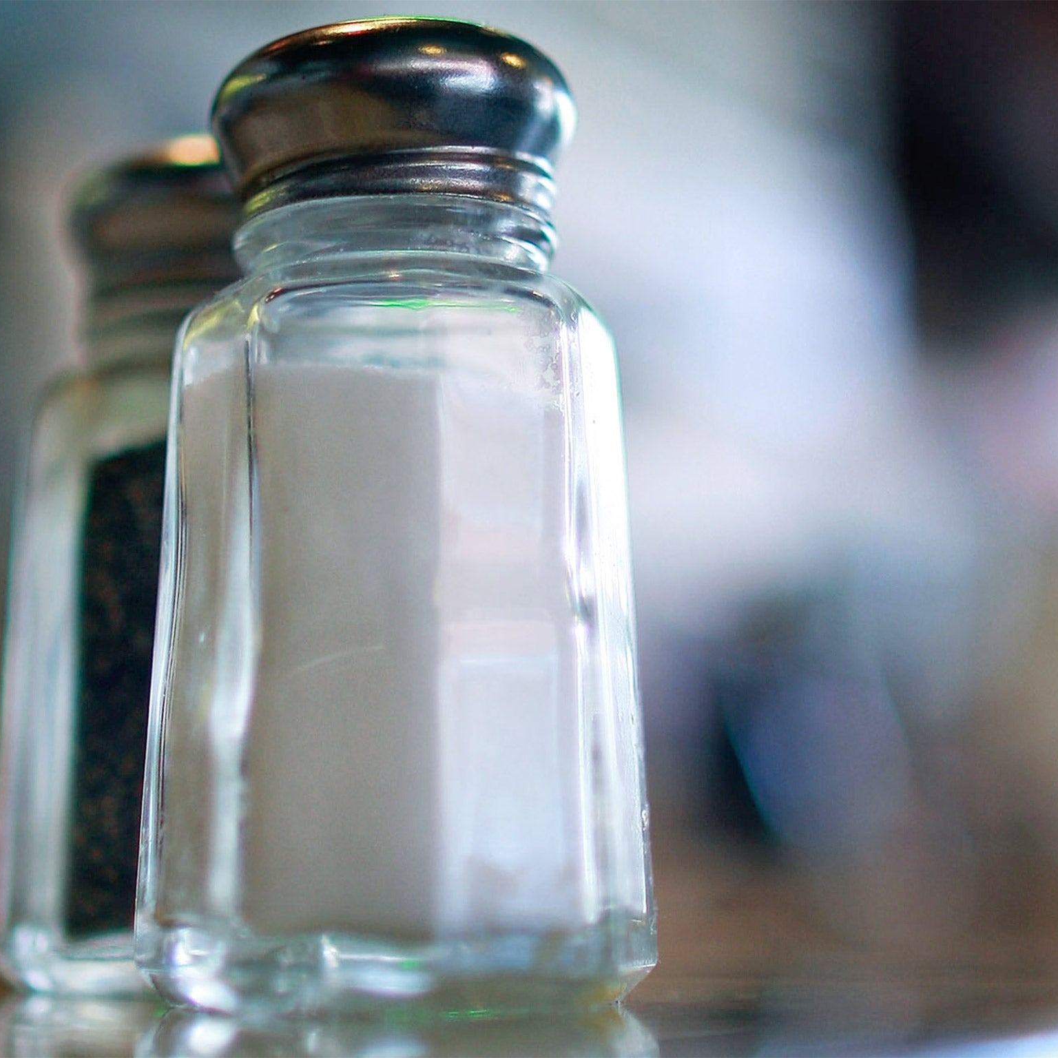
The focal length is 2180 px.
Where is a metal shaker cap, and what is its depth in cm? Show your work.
Location: (393, 113)
Edge pixels: (213, 119), (574, 110)
Size in the image = sqrt((574 - 213)^2 + (119 - 110)^2) = 361 px
Actual size ≈ 3.2 cm
Depth = focal length * actual size / size in the image = 2180 * 3.2 / 361 = 19.3 cm
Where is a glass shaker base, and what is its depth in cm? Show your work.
Location: (397, 968)
Edge pixels: (143, 968), (656, 959)
Size in the image = sqrt((656 - 143)^2 + (968 - 959)^2) = 513 px
Actual size ≈ 4.2 cm
Depth = focal length * actual size / size in the image = 2180 * 4.2 / 513 = 17.8 cm
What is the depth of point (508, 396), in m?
0.194
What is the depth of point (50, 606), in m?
0.230
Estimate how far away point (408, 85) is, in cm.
19.1
